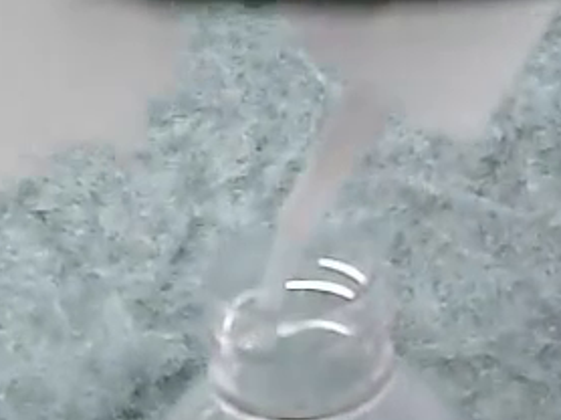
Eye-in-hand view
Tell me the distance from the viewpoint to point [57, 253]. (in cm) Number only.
29
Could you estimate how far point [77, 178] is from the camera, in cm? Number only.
31
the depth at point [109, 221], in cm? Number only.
30
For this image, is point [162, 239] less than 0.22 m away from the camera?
No.
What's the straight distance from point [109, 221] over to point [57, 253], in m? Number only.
0.02
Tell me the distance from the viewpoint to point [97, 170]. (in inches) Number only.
12
